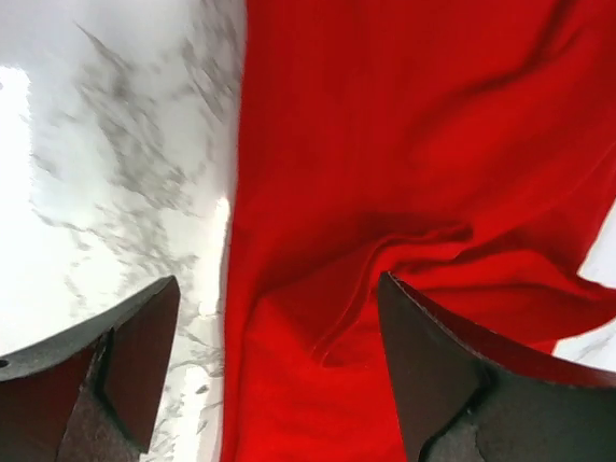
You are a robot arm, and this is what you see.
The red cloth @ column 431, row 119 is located 11 centimetres from the end effector's fingertips.
